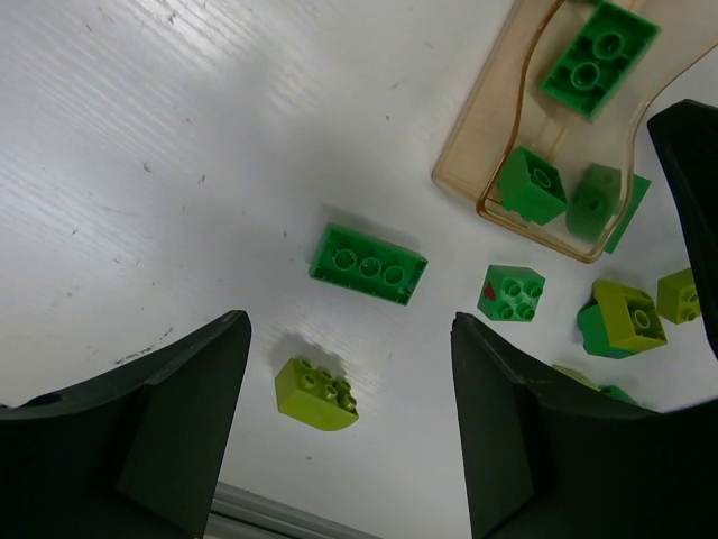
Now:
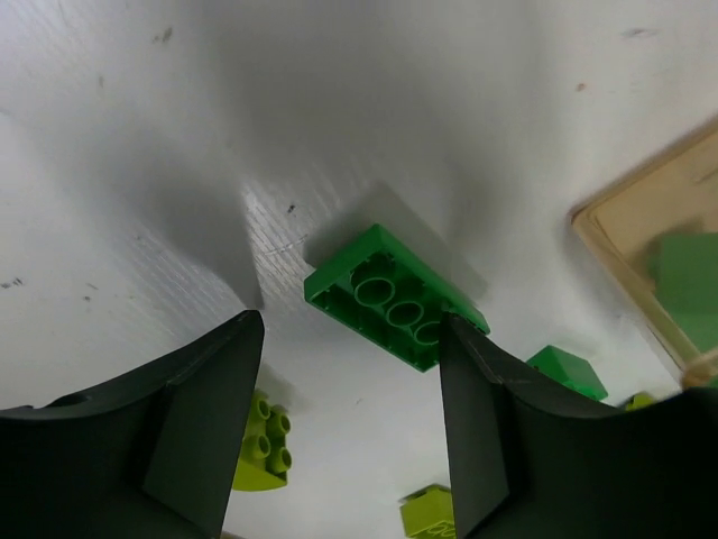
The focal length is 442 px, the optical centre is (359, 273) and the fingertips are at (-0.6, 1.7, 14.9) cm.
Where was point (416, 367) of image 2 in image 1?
[398, 303]
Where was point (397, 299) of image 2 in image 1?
[360, 260]
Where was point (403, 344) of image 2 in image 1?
[381, 289]
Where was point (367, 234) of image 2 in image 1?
[326, 229]
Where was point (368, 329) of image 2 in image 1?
[354, 285]
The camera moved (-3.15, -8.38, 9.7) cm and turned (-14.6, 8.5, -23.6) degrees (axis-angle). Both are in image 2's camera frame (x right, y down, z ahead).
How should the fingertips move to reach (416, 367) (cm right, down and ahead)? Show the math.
In image 1: (398, 303)
Lens distortion: small
Without the rotation = (398, 303) rotated by (14.6, -8.5, 23.6) degrees = (342, 192)
Disparity in y = 192 - 367 = -175 px
Pixels from centre = 192 - 273 = -81 px
Depth = (focal length × move down - pixels from centre × move ahead) / disparity = (442 × (-8.38) - (-81) × 9.7) / (-175) = (-3703.96 - (-785.7)) / (-175) = -2918.26 / (-175) = 16.7 cm
Right of the camera = (x - centre x) × depth / focal length = (416 - 359) × 16.7 / 442 = 2.2 cm
Down from the camera = (y - centre y) × depth / focal length = (367 - 273) × 16.7 / 442 = 3.6 cm
Offset = (right, down, depth) - fingertips = (2.2, 3.6, 16.7) - (-0.6, 1.7, 14.9) = (2.8, 1.9, 1.8) cm
If I closed now, would that point be between the fingertips? no
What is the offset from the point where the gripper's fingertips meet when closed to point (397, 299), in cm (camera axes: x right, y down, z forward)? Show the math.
In image 1: (360, 260)
Lens distortion: small
Without the rotation = (360, 260) rotated by (14.6, -8.5, 23.6) degrees = (323, 134)
Disparity in y = 134 - 299 = -165 px
Pixels from centre = 134 - 273 = -139 px
Depth = (focal length × move down - pixels from centre × move ahead) / disparity = (442 × (-8.38) - (-139) × 9.7) / (-165) = (-3703.96 - (-1348.3)) / (-165) = -2355.66 / (-165) = 14.3 cm
Right of the camera = (x - centre x) × depth / focal length = (397 - 359) × 14.3 / 442 = 1.2 cm
Down from the camera = (y - centre y) × depth / focal length = (299 - 273) × 14.3 / 442 = 0.8 cm
Offset = (right, down, depth) - fingertips = (1.2, 0.8, 14.3) - (-0.6, 1.7, 14.9) = (1.8, -0.9, -0.6) cm
If I closed now, would that point be between the fingertips? maybe
